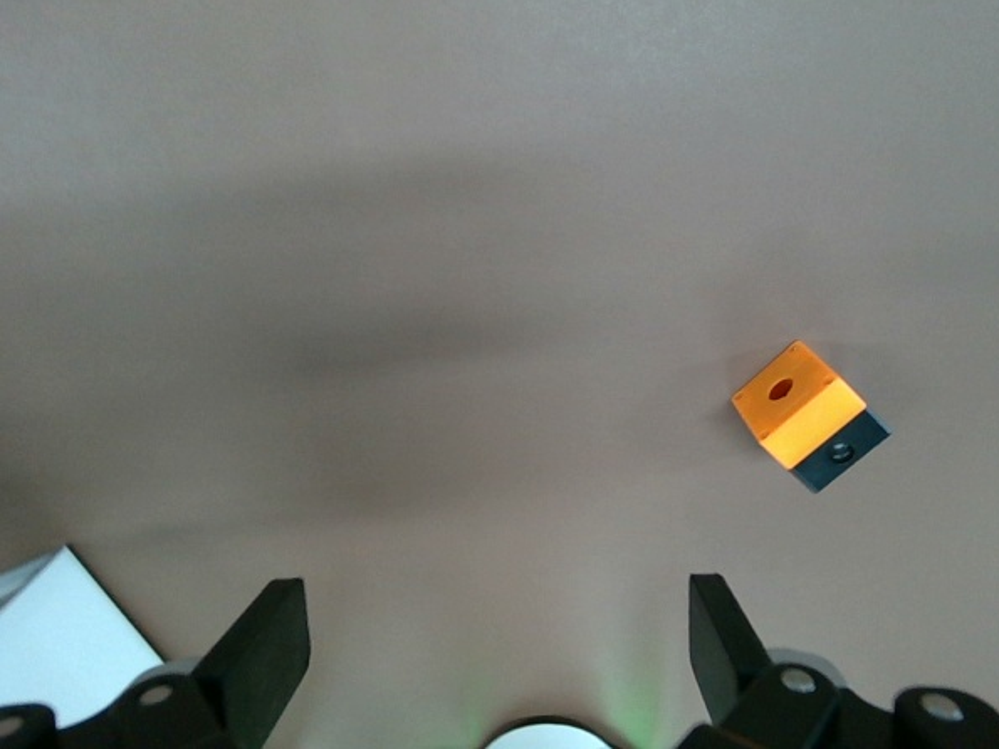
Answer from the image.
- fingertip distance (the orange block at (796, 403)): 0.350 metres
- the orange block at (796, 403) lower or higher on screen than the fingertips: higher
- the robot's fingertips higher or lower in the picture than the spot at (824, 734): higher
